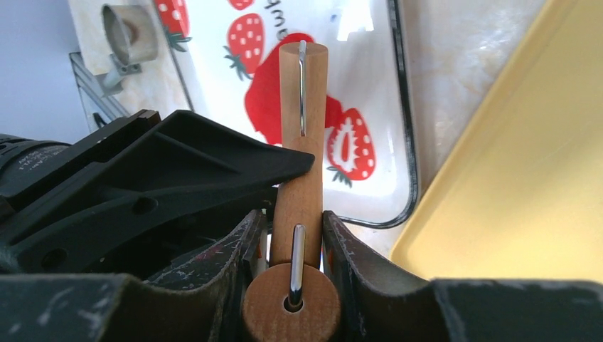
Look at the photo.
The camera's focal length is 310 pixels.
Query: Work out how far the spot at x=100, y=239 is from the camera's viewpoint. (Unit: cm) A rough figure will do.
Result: Somewhere near 12 centimetres.
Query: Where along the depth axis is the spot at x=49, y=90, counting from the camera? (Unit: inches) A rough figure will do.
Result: 25 inches from the camera.
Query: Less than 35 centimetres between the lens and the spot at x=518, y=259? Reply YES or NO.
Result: YES
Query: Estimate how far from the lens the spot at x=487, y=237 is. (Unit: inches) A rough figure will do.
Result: Estimated at 8 inches.
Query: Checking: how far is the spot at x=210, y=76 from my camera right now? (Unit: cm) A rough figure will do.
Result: Maybe 33 centimetres.
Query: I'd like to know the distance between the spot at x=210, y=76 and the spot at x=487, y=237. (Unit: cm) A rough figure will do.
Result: Roughly 30 centimetres.
